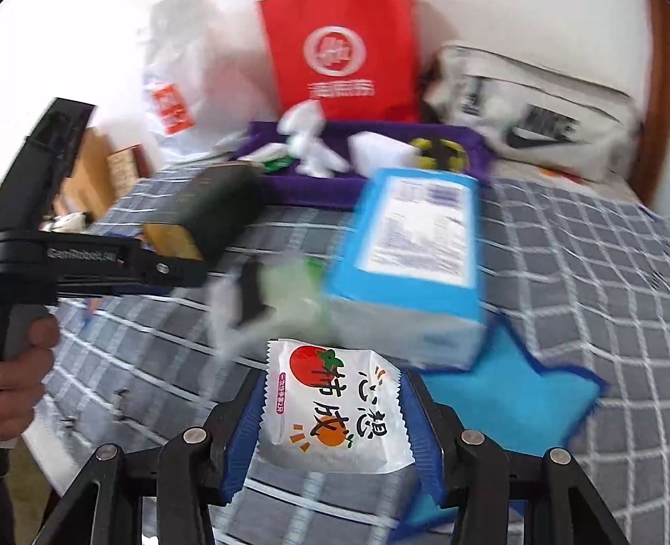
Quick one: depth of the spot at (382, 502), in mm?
131 millimetres
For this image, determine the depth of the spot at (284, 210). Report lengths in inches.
13.5 inches
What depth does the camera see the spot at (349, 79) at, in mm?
413 millimetres
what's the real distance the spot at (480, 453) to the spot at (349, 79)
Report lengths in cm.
49.1 centimetres
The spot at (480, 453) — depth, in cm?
6.3 centimetres
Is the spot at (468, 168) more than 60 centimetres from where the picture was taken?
No
